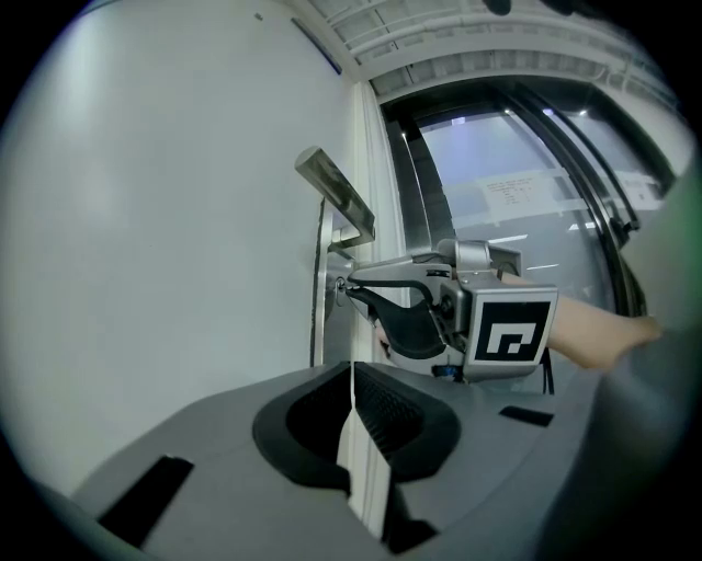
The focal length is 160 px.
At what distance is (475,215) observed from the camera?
0.58 meters

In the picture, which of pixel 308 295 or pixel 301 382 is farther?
pixel 308 295

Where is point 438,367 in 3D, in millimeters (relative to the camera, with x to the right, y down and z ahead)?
(64, 65, 107)

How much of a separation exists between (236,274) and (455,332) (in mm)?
164

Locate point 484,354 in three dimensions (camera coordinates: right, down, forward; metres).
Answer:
(0.082, 0.046, 0.082)

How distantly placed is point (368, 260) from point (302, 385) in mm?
212

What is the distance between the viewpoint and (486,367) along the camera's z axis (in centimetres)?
8.3

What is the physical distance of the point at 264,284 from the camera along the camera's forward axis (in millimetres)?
133

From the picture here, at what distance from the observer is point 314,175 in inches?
4.40

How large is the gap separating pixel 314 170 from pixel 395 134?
42.49 inches

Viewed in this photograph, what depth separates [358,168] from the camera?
0.33 metres

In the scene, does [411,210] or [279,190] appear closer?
[279,190]

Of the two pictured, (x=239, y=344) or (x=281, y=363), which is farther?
(x=281, y=363)

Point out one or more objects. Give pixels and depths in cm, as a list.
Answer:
- handle (336,193): 13.6 cm

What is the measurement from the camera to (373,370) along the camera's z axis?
95 millimetres

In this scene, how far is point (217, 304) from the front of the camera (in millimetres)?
97

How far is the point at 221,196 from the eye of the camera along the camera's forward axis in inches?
4.05

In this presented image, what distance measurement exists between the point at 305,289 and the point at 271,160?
5.85 inches
